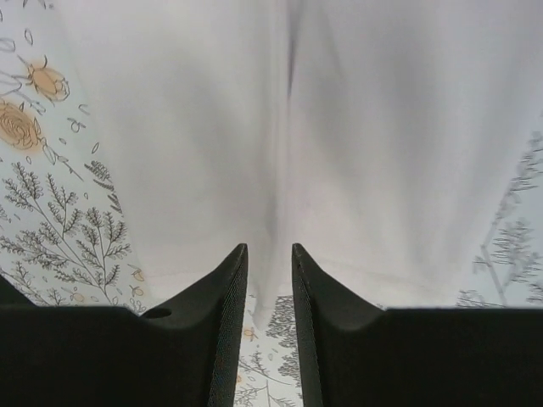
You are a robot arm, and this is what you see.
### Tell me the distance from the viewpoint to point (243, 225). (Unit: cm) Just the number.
20.4

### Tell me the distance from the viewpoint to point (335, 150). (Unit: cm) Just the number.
17.2

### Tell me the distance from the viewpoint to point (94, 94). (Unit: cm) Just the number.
17.1

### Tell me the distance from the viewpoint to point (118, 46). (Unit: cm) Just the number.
15.7

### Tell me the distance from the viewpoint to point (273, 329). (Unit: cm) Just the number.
25.2

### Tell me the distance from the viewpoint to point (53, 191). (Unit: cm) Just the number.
20.8

